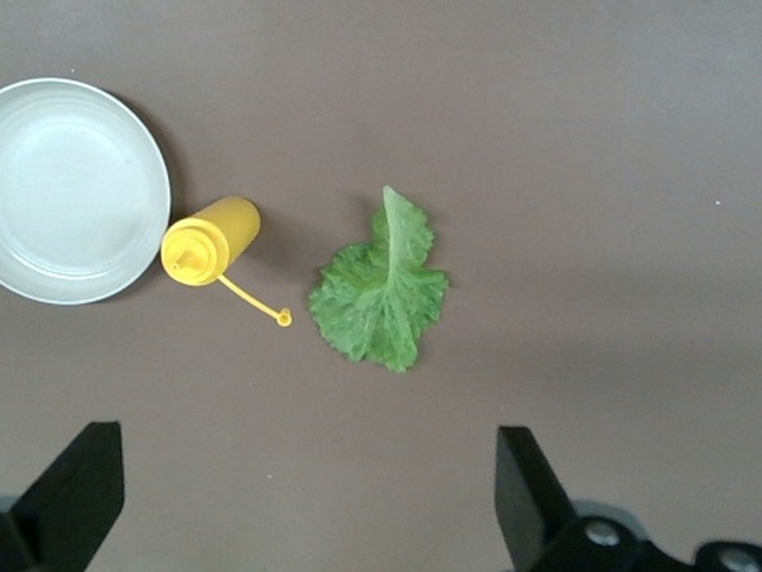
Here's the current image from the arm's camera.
If a scanner read the photo column by column starting from the right, which would it reach first: the green lettuce leaf or the yellow squeeze bottle located at (208, 239)?
The green lettuce leaf.
If the yellow squeeze bottle located at (208, 239) were stacked directly on top of the green lettuce leaf, which way would the yellow squeeze bottle located at (208, 239) have to shift sideways in the image: left or right?
Right.
